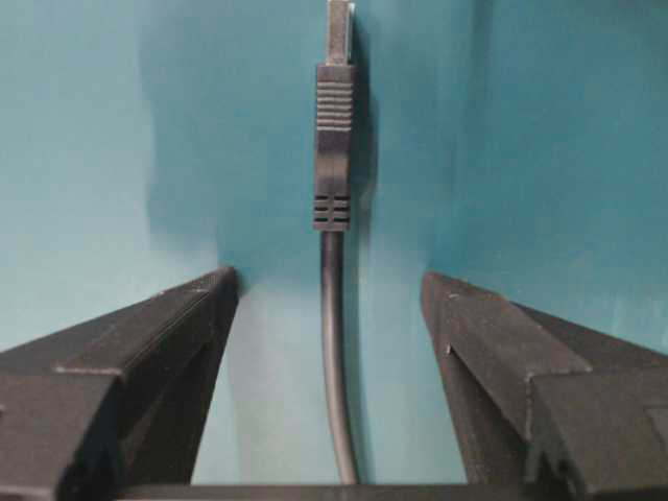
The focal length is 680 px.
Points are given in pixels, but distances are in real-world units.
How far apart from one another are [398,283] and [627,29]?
74 millimetres

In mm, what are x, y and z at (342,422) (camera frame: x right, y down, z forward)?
(3, 42, 174)

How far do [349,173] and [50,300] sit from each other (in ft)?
0.28

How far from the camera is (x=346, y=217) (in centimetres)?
14.9

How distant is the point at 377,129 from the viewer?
150 millimetres

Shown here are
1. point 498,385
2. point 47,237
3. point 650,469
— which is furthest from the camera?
point 47,237

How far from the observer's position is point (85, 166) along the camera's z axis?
0.517ft

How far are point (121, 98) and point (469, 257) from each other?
0.287 ft

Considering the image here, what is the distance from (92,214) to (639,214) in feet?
0.42

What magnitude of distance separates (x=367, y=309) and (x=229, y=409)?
0.05 m

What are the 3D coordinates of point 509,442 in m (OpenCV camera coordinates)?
(0.031, 0.032, 0.119)

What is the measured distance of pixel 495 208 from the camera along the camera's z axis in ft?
0.51

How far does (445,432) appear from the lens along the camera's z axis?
18.2 centimetres

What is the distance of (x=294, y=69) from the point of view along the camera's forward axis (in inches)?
5.73

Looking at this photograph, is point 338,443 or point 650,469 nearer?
point 650,469

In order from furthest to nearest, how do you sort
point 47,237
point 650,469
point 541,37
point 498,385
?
1. point 47,237
2. point 541,37
3. point 498,385
4. point 650,469

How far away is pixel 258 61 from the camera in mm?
145

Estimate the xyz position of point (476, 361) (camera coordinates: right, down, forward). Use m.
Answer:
(0.025, 0.017, 0.114)

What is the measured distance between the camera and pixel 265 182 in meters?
0.16

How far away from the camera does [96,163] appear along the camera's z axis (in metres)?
0.16

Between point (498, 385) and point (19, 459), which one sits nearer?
point (19, 459)

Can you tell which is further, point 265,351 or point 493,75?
point 265,351

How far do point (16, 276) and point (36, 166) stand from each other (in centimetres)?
3.0
